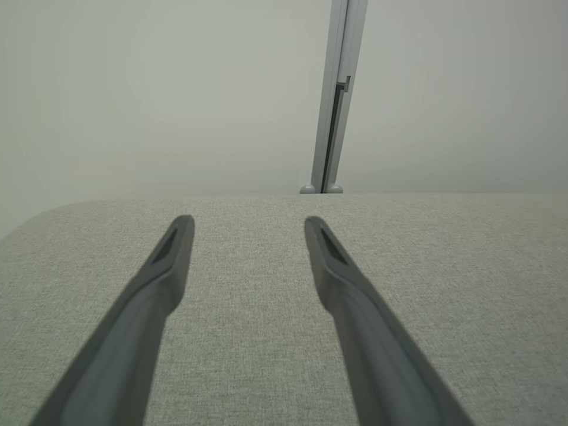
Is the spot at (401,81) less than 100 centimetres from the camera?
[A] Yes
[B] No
A
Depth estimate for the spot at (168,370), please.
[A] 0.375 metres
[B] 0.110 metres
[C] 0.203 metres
C
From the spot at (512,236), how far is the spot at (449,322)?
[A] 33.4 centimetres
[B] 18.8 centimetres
B
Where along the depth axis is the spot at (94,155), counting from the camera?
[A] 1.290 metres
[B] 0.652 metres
B
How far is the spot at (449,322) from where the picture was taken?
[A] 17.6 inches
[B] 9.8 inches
B
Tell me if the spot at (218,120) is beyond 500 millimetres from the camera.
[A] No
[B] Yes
B
